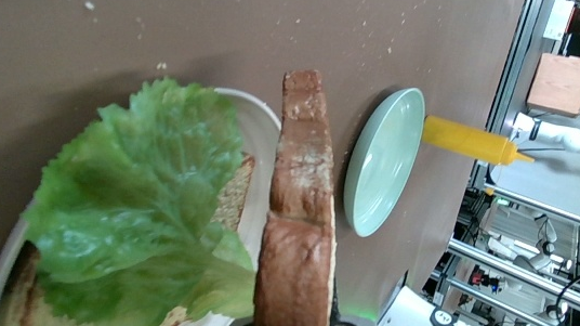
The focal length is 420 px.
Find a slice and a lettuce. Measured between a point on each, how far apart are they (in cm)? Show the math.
Slice: at (293, 291), depth ≈ 9.7 cm
Lettuce: at (120, 210), depth ≈ 16.6 cm
Offset across the image ≈ 7.6 cm
Depth offset = 16.6 − 9.7 = 6.9 cm
Straight-line distance = √(offset across the image² + depth offset²) = √(7.6² + 6.9²) = 10.3 cm
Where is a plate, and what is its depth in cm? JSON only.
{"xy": [380, 165], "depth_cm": 56.3}
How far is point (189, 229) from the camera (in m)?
0.188
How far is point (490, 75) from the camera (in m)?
1.168
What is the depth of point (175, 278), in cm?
18.7
